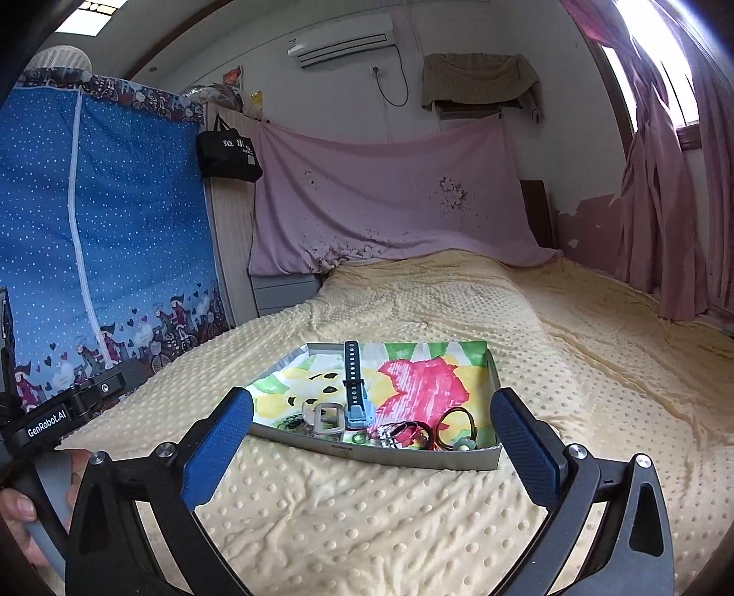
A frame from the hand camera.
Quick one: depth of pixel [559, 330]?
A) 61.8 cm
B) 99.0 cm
A)
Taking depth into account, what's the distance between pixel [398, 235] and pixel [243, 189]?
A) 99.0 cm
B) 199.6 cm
A)
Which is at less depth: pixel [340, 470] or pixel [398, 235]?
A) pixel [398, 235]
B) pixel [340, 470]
B)
